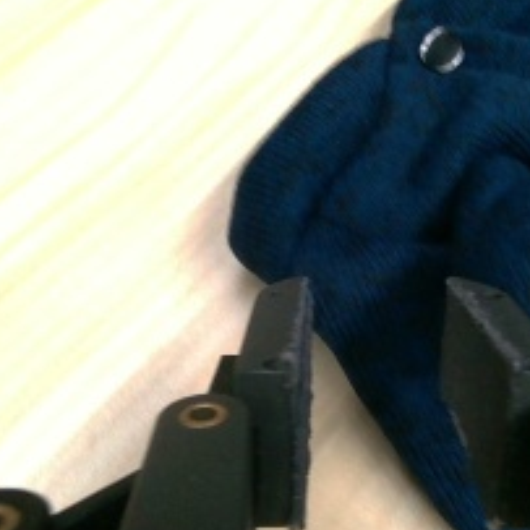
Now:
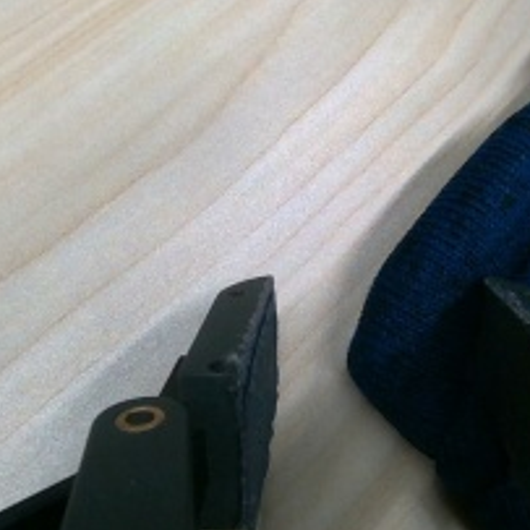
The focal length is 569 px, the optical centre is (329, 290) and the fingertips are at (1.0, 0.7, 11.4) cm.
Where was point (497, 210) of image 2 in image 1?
[321, 119]
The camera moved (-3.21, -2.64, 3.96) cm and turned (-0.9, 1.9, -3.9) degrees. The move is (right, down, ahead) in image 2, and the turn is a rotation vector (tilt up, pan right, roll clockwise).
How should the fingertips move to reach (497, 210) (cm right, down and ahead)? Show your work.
Match in image 1: (321, 119)
Lens distortion: small
Without the rotation = (321, 119) rotated by (0.9, -1.9, 3.9) degrees = (314, 108)
Shift in x = 314 - 497 = -183 px
Pixels from centre = 314 - 329 = -15 px
Depth = (focal length * move right - pixels from centre * move ahead) / shift = (569 * (-3.21) - (-15) * 3.96) / (-183) = (-1826.49 - (-59.4)) / (-183) = -1767.09 / (-183) = 9.7 cm
Right of the camera = (x - centre x) * depth / focal length = (497 - 329) * 9.7 / 569 = 2.9 cm
Down from the camera = (y - centre y) * depth / focal length = (210 - 290) * 9.7 / 569 = -1.4 cm
Offset = (right, down, depth) - fingertips = (2.9, -1.4, 9.7) - (1.0, 0.7, 11.4) = (1.9, -2.1, -1.7) cm
If I closed now, would that point be between the fingertips? no
